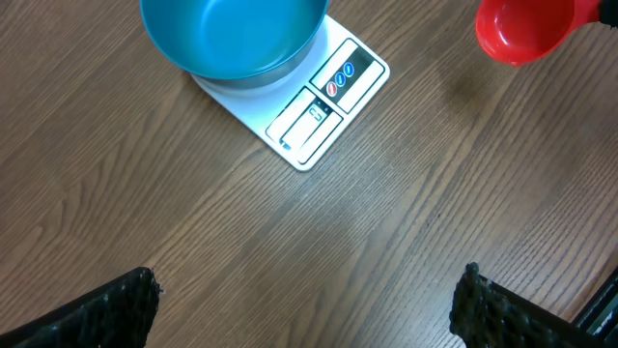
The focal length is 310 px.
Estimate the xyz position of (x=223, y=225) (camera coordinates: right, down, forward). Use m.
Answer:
(-0.095, 0.056, 0.345)

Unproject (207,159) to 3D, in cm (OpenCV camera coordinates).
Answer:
(-11.7, -1.7, 35.6)

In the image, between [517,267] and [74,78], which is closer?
[517,267]

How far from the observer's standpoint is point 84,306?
67 mm

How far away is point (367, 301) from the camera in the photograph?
327mm

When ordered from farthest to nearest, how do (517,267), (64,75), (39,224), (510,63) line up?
1. (64,75)
2. (39,224)
3. (517,267)
4. (510,63)

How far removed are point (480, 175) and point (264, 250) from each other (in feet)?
0.814

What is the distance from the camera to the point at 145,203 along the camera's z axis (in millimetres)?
353

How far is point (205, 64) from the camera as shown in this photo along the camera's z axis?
32.3 cm

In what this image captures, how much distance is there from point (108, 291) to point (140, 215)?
0.312m

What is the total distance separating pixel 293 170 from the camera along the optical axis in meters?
0.349

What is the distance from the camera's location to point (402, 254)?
33.2 cm

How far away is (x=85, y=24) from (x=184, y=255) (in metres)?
0.314

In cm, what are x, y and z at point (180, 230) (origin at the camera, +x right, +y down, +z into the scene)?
(-14.4, 6.2, 34.7)

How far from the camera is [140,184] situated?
35.6 centimetres

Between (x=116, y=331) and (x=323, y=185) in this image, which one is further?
(x=323, y=185)

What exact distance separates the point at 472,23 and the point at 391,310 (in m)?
0.335

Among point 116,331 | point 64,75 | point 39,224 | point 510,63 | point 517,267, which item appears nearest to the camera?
point 116,331

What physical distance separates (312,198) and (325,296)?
104 mm

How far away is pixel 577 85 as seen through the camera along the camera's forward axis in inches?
13.62

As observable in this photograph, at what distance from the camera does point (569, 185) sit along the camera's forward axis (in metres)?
0.333

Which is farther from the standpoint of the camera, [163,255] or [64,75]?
[64,75]

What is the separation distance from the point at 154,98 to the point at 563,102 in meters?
0.465
